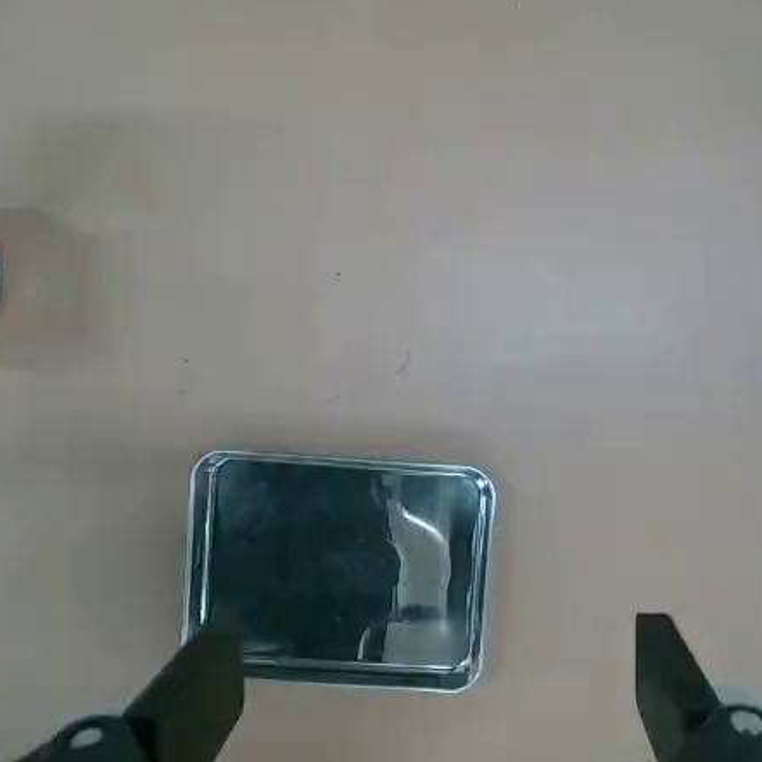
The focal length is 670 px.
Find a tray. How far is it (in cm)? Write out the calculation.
Position in the image: (339, 564)
Edges: (187, 559), (486, 581)
Apparent span = √((486 - 187)² + (581 - 559)²) = 300 px
Real span ≈ 26.4 cm
Distance from the camera = focal length · real span / apparent span = 670 · 26.4 / 300 = 59.0 cm
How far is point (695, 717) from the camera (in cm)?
10.4
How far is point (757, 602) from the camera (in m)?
0.617
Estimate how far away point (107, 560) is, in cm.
59.0
